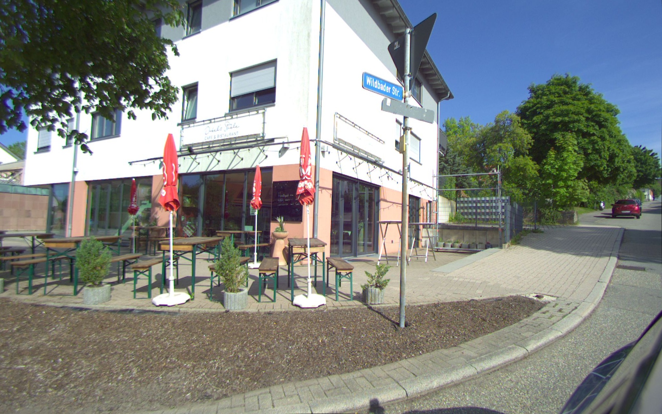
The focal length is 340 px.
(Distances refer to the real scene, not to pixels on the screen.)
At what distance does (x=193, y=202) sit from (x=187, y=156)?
9886mm

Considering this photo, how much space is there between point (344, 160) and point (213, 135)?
4033mm

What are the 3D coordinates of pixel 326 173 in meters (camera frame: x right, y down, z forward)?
(0.00, -0.77, 9.42)

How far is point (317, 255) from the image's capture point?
8974 millimetres

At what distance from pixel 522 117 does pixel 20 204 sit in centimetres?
4155

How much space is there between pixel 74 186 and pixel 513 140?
26.7 m

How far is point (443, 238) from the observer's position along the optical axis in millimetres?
16647

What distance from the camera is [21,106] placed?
5.42 m

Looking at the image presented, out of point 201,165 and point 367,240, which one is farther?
point 367,240

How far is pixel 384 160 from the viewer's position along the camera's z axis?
1275 centimetres

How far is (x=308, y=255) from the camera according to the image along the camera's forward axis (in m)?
8.61

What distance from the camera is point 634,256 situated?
8.91m

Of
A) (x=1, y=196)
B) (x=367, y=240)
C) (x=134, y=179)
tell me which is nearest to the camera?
(x=134, y=179)

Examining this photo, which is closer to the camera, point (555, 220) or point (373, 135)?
point (373, 135)

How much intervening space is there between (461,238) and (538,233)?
3.10m

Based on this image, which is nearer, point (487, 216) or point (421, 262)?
point (421, 262)

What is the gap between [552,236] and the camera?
12976mm

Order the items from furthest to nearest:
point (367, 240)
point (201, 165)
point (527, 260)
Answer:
1. point (367, 240)
2. point (201, 165)
3. point (527, 260)

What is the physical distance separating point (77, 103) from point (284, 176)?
181 inches

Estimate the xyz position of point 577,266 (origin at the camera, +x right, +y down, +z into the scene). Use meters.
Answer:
(5.45, 1.34, 7.44)

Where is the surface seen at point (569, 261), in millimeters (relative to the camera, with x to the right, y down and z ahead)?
(5748, 1329, 8109)

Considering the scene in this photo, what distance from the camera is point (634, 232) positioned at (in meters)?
14.8

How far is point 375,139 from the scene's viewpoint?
12.1 metres
